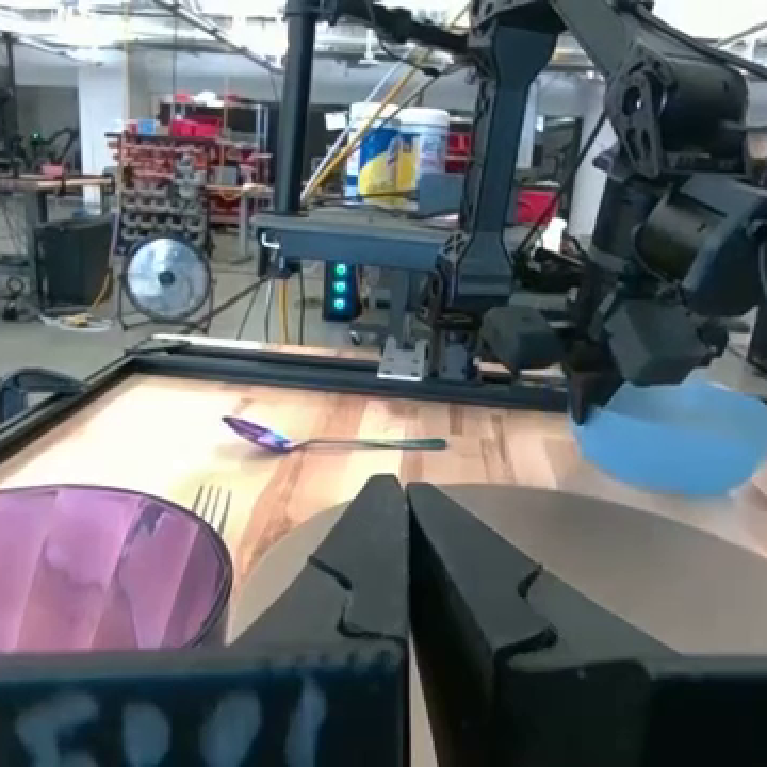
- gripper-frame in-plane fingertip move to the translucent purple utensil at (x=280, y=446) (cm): left by 6.4, then down by 16.3
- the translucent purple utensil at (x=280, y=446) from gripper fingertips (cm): 41.9
